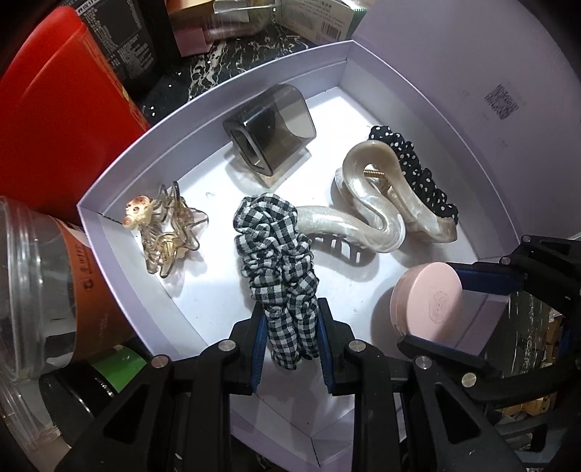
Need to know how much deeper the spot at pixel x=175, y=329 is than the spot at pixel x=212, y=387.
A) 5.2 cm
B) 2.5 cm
A)
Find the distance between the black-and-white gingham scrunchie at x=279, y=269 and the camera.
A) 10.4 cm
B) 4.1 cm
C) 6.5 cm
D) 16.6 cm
A)
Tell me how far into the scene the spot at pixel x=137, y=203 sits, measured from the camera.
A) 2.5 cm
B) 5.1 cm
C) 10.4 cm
C)
